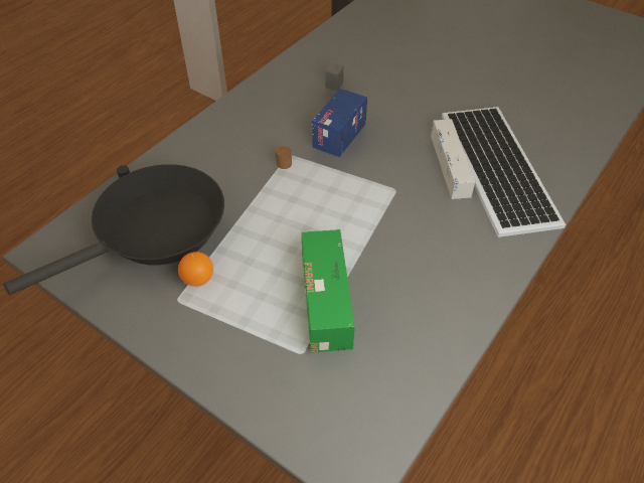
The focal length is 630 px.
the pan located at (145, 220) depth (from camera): 3.9 feet
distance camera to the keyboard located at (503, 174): 4.1 feet
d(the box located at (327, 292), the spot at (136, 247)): 1.3 feet
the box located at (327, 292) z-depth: 3.3 feet
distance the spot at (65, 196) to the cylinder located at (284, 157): 4.7 feet
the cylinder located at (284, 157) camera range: 4.1 feet
